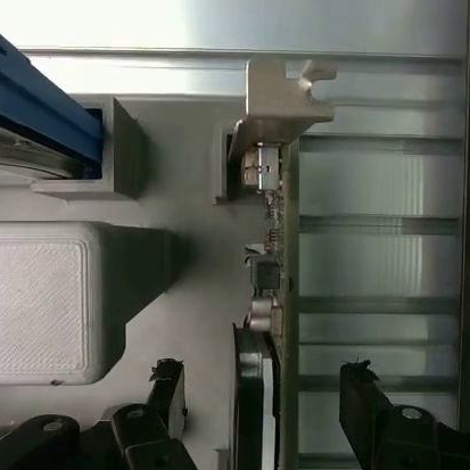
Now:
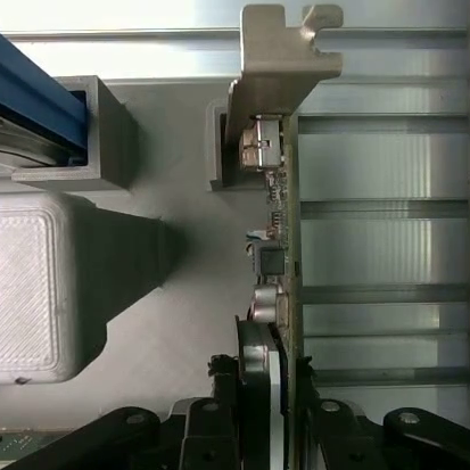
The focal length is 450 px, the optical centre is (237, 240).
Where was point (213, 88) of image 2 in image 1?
[219, 106]
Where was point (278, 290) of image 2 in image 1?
[273, 303]
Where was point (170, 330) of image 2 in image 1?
[172, 334]
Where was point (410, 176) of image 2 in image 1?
[404, 195]
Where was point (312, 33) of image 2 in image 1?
[309, 83]
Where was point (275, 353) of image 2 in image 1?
[269, 360]
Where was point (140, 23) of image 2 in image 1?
[153, 42]
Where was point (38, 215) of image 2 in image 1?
[74, 243]
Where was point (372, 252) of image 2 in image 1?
[366, 265]
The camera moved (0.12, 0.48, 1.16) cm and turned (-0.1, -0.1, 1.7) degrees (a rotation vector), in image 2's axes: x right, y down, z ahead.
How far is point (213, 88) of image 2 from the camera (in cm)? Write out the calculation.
Match in image 1: (219, 106)
Lens distortion: small
Without the rotation = (219, 106) rotated by (0.1, 0.1, -1.7) degrees = (216, 106)
Disparity in y = 106 - 88 = 18 px
Pixels from centre = 106 - 240 = -134 px
Depth = (focal length · move down - pixels from centre · move ahead) / disparity = (450 · 0.48 - (-134) · 1.16) / 18 = (216 - (-155.44)) / 18 = 371.44 / 18 = 20.6 cm
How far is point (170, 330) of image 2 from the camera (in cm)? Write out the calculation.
Match in image 1: (172, 334)
Lens distortion: small
Without the rotation = (172, 334) rotated by (0.1, 0.1, -1.7) degrees = (176, 335)
Disparity in x = 176 - 170 = 6 px, too small to triangulate
Depth by eye ≈ 20.6 cm
